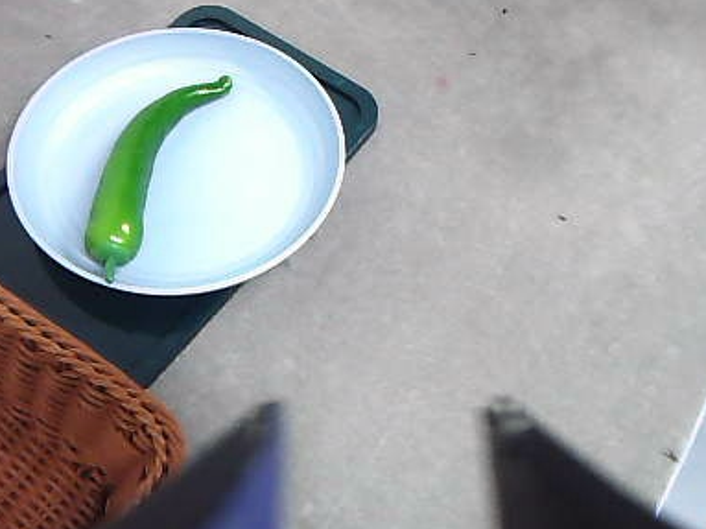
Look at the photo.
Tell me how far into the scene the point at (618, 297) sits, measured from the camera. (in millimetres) 515
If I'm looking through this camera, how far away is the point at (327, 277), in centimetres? 51
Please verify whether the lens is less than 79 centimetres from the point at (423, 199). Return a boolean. True
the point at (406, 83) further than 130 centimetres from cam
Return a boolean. False
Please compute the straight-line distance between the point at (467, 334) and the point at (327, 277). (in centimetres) 9
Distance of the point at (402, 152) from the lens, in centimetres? 56
